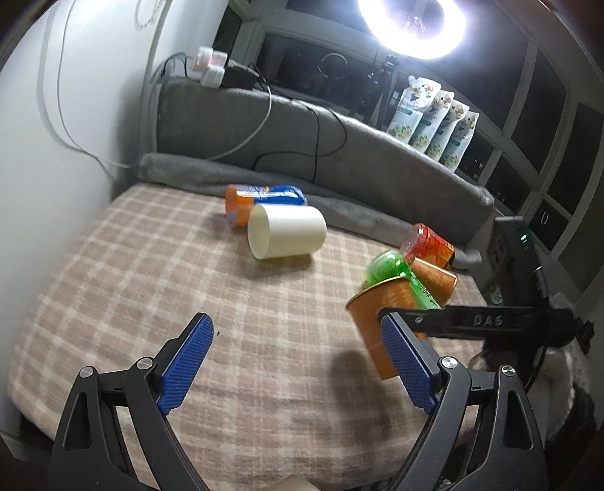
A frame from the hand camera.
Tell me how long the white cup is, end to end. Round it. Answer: 4 in
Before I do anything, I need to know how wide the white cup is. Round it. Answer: 3 in
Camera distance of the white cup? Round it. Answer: 11 in
